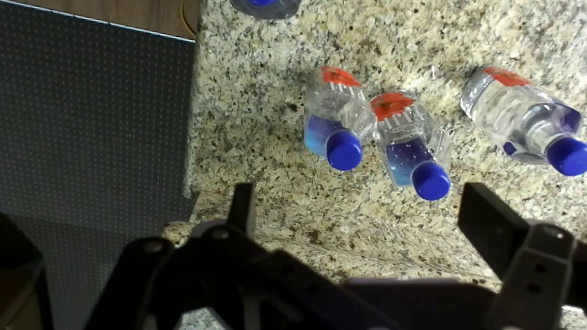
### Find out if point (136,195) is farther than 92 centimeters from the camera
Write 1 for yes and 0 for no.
1

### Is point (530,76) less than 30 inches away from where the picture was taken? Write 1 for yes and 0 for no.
1

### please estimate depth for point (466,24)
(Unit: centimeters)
It's about 44.2 centimeters away.

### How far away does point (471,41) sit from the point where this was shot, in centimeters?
Around 45.1 centimeters.

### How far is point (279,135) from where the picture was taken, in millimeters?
Somewhere near 517 millimeters.

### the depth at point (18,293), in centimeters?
The camera is 165.2 centimeters from point (18,293).

